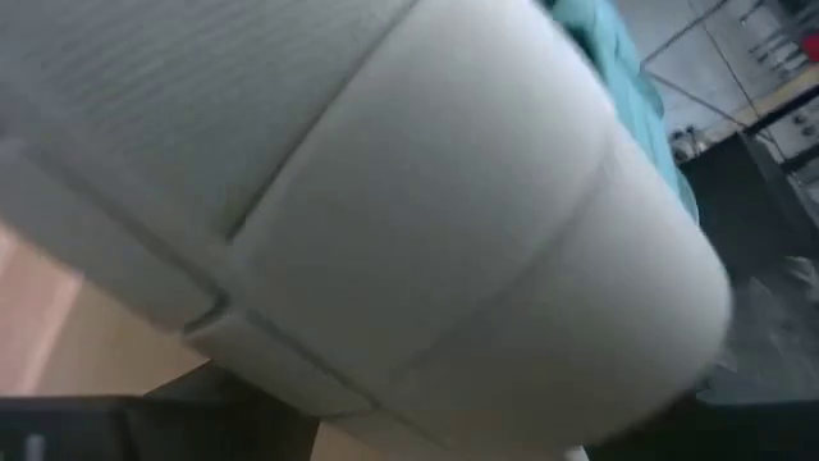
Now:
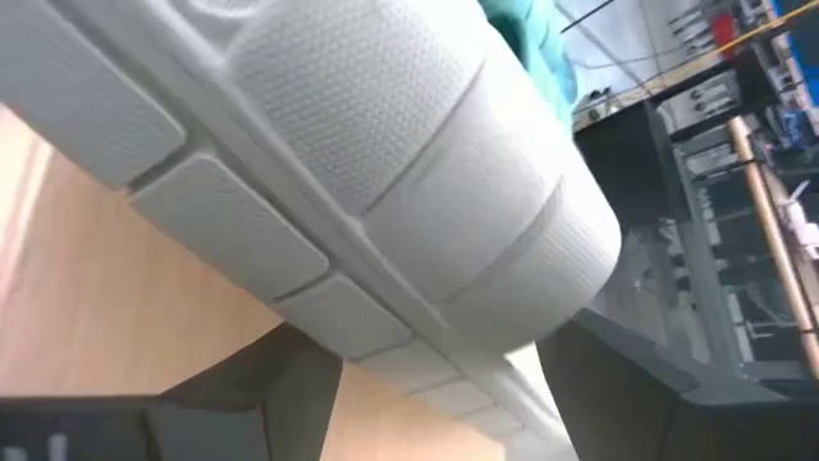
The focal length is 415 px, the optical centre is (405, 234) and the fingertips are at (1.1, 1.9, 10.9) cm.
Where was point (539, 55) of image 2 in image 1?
[612, 60]
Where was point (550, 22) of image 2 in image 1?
[619, 34]
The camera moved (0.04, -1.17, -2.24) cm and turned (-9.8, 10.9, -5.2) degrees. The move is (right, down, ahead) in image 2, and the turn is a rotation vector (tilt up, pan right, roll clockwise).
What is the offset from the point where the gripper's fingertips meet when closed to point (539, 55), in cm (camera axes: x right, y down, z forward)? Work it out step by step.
Same point in image 1: (612, 60)
Lens distortion: small
Corrected for the turn = (612, 60) rotated by (9.8, -10.9, 5.2) degrees = (551, 4)
Shift in y = 4 − 55 = -51 px
Pixels from centre = 4 − 234 = -230 px
Depth = (focal length × move down − pixels from centre × move ahead) ÷ shift = (415 × (-1.17) − (-230) × (-2.24)) ÷ (-51) = (-485.55 − 515.2) ÷ (-51) = -1000.75 ÷ (-51) = 19.6 cm
Right of the camera = (x − centre x) × depth ÷ focal length = (539 − 405) × 19.6 ÷ 415 = 6.3 cm
Down from the camera = (y − centre y) × depth ÷ focal length = (55 − 234) × 19.6 ÷ 415 = -8.5 cm
Offset = (right, down, depth) − fingertips = (6.3, -8.5, 19.6) − (1.1, 1.9, 10.9) = (5.2, -10.4, 8.7) cm
Between the fingers? no
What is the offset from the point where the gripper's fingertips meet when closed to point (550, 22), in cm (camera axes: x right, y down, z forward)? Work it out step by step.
Same point in image 1: (619, 34)
Lens distortion: small
Corrected for the turn = (619, 34) rotated by (9.8, -10.9, 5.2) degrees = (562, -23)
Shift in y = -23 − 22 = -45 px
Pixels from centre = -23 − 234 = -257 px
Depth = (focal length × move down − pixels from centre × move ahead) ÷ shift = (415 × (-1.17) − (-257) × (-2.24)) ÷ (-45) = (-485.55 − 575.68) ÷ (-45) = -1061.23 ÷ (-45) = 23.6 cm
Right of the camera ≈ 8.3 cm
Down from the camera ≈ -12.2 cm
Offset = (right, down, depth) − fingertips = (8.3, -12.2, 23.6) − (1.1, 1.9, 10.9) = (7.2, -14.1, 12.7) cm
Between the fingers? no
